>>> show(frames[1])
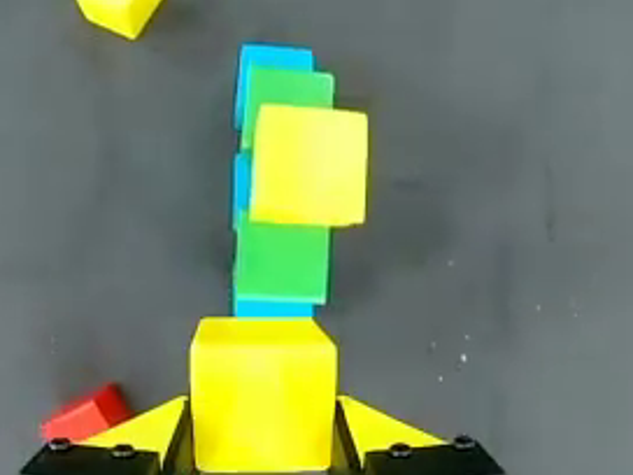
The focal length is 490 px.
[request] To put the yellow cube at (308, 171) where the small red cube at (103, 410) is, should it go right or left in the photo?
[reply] Left.
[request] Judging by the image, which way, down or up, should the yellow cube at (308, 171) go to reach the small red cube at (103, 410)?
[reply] Down.
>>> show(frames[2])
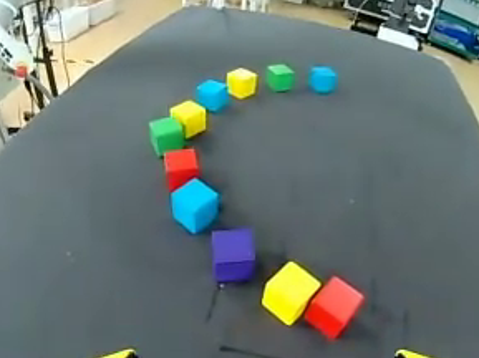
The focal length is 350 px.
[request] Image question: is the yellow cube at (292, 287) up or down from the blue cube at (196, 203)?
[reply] Down.
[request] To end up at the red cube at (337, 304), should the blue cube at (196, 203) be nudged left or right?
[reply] Right.
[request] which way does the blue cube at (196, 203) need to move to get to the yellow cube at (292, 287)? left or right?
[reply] Right.
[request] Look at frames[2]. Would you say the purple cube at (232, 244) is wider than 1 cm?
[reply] Yes.
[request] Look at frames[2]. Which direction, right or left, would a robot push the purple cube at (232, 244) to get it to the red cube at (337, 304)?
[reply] Right.
